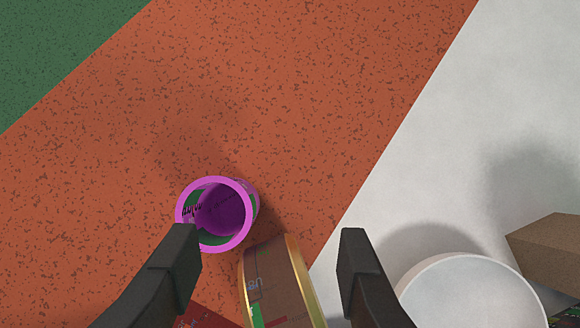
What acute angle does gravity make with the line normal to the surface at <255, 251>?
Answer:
80 deg
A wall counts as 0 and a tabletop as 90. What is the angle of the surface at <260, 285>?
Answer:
44 deg
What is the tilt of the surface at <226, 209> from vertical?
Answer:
90 deg
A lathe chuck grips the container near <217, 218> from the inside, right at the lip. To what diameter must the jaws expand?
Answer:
34 mm
